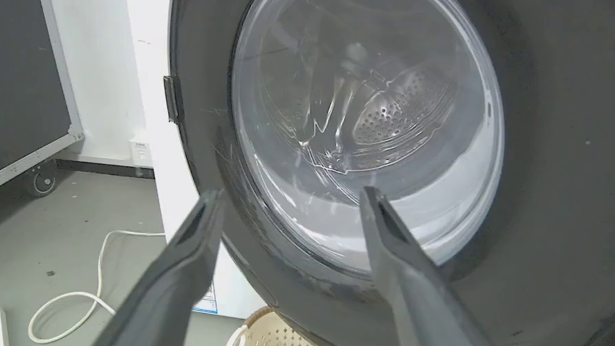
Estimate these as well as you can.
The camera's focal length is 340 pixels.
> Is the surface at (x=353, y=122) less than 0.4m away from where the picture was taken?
No.
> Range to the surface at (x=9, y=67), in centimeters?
87.5cm.
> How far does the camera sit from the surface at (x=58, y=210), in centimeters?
102.1cm.
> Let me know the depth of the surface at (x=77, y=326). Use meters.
0.656m.
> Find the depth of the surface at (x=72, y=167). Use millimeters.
1235mm.
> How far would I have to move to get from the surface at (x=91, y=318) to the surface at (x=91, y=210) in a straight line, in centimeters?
45.8cm.
